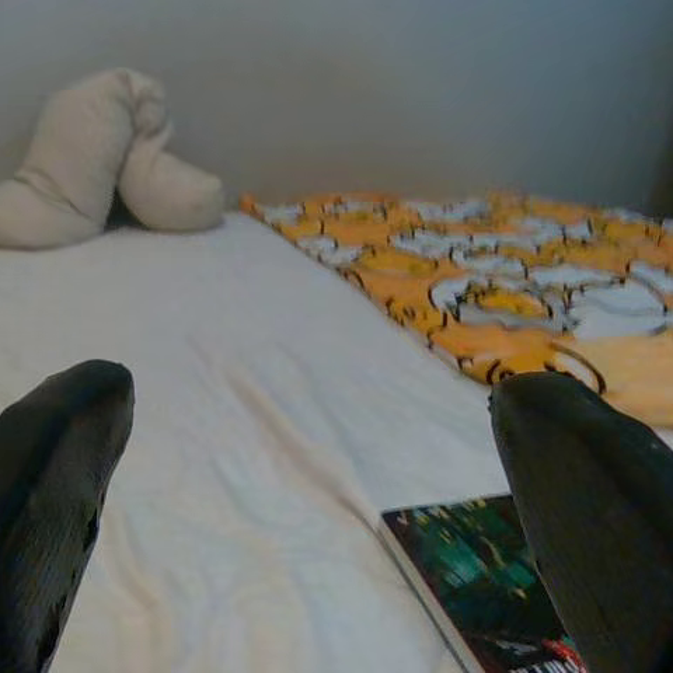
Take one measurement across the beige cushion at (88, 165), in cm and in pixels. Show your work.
True span ≈ 26.9 cm
Edge pixels: (79, 81), (97, 234)
Apparent span = √((97 − 79)² + (234 − 81)²) = 154 px
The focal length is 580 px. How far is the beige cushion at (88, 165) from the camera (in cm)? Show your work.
Depth = focal length × true span ÷ apparent span = 580 × 26.9 ÷ 154 = 101.3 cm
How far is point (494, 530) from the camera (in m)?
0.366
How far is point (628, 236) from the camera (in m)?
1.063
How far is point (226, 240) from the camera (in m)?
1.035
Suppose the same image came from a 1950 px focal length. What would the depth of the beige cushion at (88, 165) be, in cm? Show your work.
Depth = focal length × true span ÷ apparent span = 1950 × 26.9 ÷ 154 = 340.6 cm
